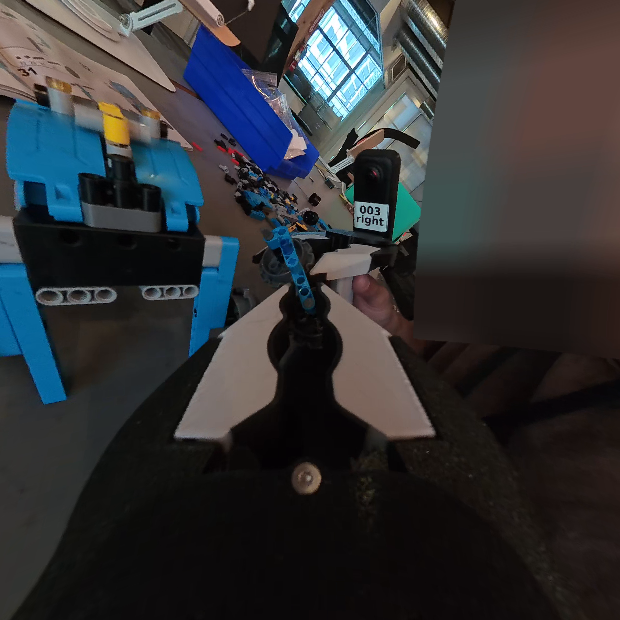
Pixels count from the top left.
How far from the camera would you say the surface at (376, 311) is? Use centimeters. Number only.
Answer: 28.9
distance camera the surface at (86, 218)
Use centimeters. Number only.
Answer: 8.9
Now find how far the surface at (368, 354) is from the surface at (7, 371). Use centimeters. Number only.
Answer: 16.1
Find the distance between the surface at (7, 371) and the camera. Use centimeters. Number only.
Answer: 11.8
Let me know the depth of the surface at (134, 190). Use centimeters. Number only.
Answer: 9.2
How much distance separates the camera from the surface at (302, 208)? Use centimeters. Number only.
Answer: 64.7
